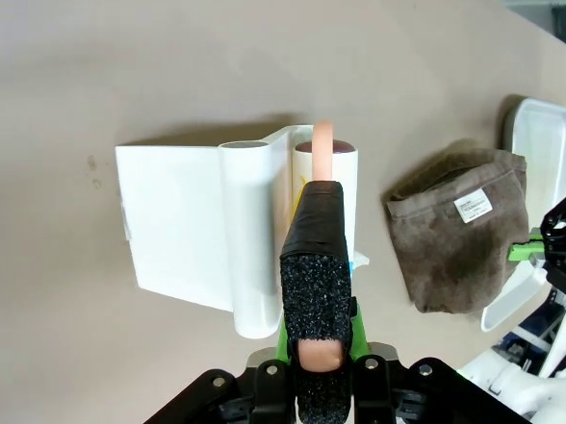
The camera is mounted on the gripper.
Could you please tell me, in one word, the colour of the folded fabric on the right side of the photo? Brown
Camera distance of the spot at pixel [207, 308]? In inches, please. 10.7 inches.
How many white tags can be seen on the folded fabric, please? Just one tag
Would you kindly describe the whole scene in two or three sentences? A dark gripper reaches in from the bottom of the view over a plain, light beige surface. Beneath and beside it are a white, partly unrolled sheet and a cylindrical object with a dark reddish end. To the right lie a folded piece of fabric with a tag and a white tray, with some robot hardware visible at the edge.
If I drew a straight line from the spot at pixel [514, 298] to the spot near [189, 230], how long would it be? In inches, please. 23.6 inches.
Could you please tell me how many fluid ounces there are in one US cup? There are 8 US fluid ounces in one US cup.
